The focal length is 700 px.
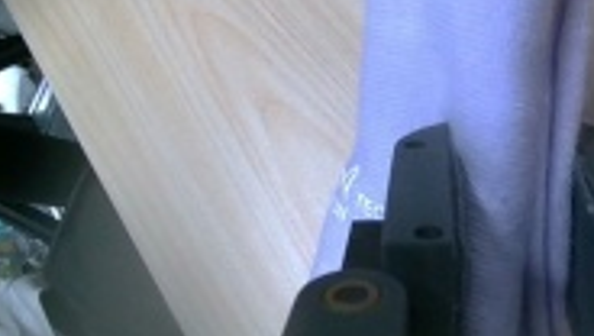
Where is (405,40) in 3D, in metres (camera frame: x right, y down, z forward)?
(0.015, -0.018, 0.098)

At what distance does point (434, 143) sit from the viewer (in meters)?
0.091

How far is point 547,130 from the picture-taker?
0.089m

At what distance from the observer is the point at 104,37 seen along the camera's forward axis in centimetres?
25.7

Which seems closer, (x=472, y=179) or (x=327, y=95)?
(x=472, y=179)

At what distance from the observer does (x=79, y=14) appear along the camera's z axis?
270 millimetres

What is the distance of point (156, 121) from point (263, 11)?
5.6 centimetres

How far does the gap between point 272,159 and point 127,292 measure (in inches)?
7.44

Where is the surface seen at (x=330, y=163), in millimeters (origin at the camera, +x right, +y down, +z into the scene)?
(9, -1, 182)

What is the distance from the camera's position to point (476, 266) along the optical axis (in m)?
0.090

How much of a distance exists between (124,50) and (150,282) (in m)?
0.138

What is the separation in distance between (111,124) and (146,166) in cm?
2.5

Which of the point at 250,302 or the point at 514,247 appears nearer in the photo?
the point at 514,247

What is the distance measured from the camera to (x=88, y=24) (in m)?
0.265

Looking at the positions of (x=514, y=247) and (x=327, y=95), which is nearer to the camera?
(x=514, y=247)

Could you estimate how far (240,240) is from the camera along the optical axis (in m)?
0.206

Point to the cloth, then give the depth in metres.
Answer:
(472, 46), 0.089 metres

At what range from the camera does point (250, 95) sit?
0.671ft
